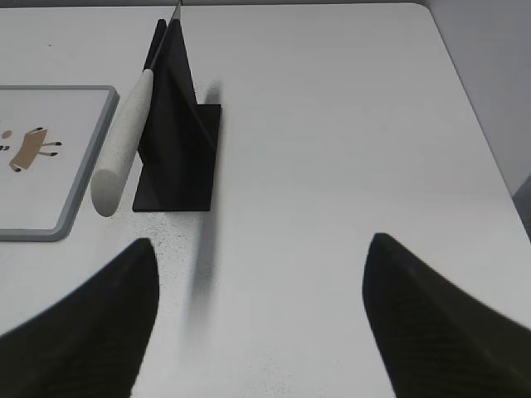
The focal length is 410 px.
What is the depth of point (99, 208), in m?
0.260
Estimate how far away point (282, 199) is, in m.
0.416
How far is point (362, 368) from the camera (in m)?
0.319
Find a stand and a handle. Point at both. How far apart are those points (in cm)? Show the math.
Stand: at (178, 141), depth ≈ 40.0 cm
Handle: at (122, 148), depth ≈ 26.7 cm
Difference across the image ≈ 2.0 cm
Depth difference = 40.0 - 26.7 = 13.3 cm
Straight-line distance = √(difference across the image² + depth difference²) = √(2.0² + 13.3²) = 13.4 cm
